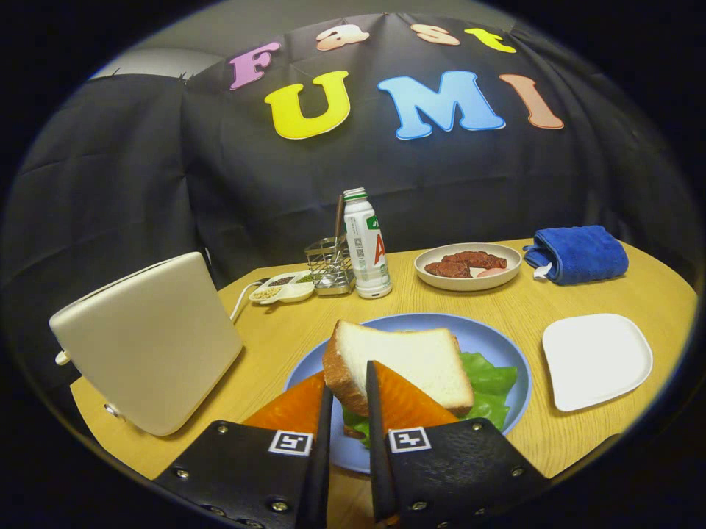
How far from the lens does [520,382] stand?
0.436ft

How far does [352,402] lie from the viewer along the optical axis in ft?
0.383

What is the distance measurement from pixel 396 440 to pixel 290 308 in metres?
0.421

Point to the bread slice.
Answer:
[410,359]

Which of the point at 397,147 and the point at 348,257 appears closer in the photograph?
the point at 348,257

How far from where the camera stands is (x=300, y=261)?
86.4 centimetres

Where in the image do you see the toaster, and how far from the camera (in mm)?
(153,341), 164 mm

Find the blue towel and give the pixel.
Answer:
(578, 253)

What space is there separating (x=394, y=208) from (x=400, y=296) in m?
0.409

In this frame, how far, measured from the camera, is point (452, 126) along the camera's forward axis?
587 mm

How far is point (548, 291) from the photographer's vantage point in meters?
0.278

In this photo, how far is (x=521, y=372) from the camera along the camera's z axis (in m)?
0.139

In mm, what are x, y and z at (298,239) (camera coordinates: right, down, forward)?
(-190, -101, 833)

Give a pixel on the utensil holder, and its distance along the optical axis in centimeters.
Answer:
[328, 266], 48.9 centimeters

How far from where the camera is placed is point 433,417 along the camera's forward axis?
78mm

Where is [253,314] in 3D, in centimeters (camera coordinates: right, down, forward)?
(-20.2, 11.6, 45.0)

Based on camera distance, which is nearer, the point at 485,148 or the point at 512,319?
the point at 512,319

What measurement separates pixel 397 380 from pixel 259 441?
83mm

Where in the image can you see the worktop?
(532, 308)

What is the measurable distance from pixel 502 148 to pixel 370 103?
456mm

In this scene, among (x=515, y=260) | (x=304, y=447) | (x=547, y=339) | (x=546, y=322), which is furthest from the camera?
(x=515, y=260)

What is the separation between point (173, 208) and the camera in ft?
2.610
